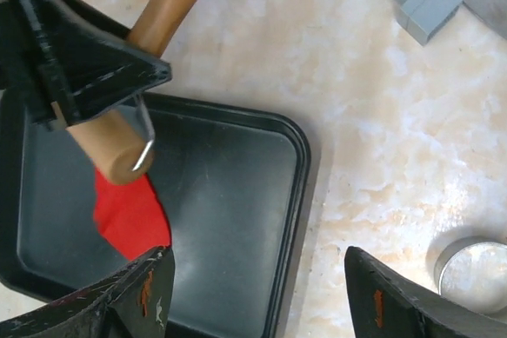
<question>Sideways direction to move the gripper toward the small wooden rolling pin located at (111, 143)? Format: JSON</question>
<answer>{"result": "left"}</answer>
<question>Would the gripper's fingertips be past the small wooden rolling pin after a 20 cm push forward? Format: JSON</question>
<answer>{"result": true}</answer>
